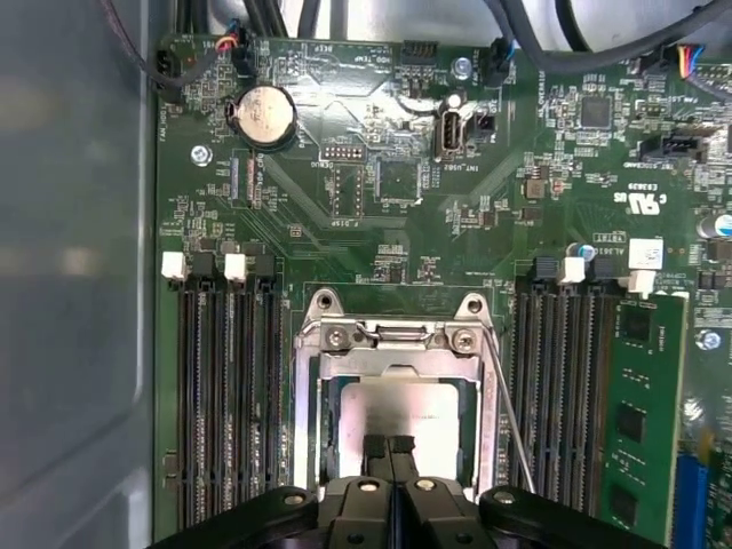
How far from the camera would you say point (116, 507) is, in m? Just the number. 0.149
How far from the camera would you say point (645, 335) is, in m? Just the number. 0.150
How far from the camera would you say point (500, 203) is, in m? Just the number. 0.170
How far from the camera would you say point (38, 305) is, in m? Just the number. 0.108
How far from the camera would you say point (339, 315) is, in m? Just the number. 0.167
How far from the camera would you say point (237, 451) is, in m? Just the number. 0.168
